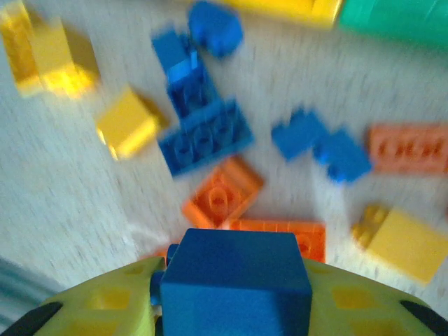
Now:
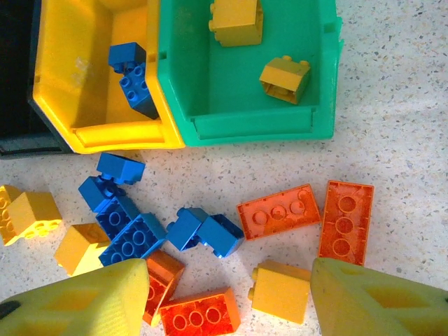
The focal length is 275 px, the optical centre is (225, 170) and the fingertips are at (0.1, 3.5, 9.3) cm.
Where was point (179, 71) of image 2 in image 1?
out of view
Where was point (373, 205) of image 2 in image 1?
out of view
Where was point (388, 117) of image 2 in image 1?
out of view
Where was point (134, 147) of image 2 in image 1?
[254, 3]
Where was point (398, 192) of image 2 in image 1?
out of view
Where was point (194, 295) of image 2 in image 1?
[272, 217]
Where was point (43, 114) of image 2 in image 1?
out of view
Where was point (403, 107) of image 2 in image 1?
out of view
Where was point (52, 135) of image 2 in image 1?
out of view
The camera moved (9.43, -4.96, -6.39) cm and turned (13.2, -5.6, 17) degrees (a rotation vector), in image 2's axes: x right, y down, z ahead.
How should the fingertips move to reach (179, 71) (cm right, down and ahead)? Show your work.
Match in image 1: out of view, so can't triangulate
Depth by eye ≈ 20.7 cm
Right of the camera = (x - centre x) · depth / focal length = (179 - 225) · 20.7 / 275 = -3.5 cm
Down from the camera = (y - centre y) · depth / focal length = (71 - 170) · 20.7 / 275 = -7.5 cm
Offset = (right, down, depth) - fingertips = (-3.5, -7.5, 20.7) - (0.1, 3.5, 9.3) = (-3.6, -11.0, 11.4) cm
If I closed now, would that point be between the fingertips? no
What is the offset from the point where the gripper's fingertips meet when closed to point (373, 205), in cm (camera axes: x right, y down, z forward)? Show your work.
Match in image 1: out of view, so can't triangulate
Depth by eye ≈ 21.5 cm
Right of the camera = (x - centre x) · depth / focal length = (373 - 225) · 21.5 / 275 = 11.6 cm
Down from the camera = (y - centre y) · depth / focal length = (205 - 170) · 21.5 / 275 = 2.7 cm
Offset = (right, down, depth) - fingertips = (11.6, 2.7, 21.5) - (0.1, 3.5, 9.3) = (11.5, -0.8, 12.2) cm
If I closed now, would that point be between the fingertips? no
